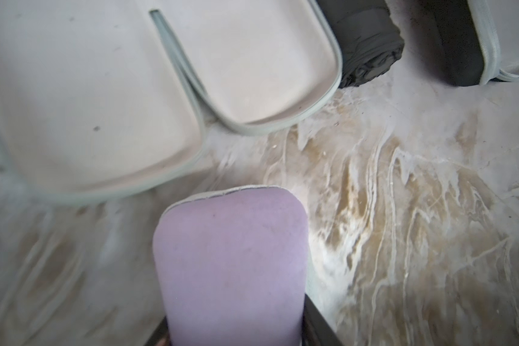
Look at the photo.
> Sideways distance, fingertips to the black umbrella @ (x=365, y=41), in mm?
Right by 80 mm.
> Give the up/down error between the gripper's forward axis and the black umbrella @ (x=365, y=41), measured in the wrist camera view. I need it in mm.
Up by 109 mm.
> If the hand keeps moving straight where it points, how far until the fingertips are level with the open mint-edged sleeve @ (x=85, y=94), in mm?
63 mm.
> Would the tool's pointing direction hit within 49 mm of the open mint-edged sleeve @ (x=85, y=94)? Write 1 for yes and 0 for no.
0
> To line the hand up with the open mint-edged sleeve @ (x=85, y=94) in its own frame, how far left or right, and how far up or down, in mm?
Left by 91 mm / up by 81 mm.
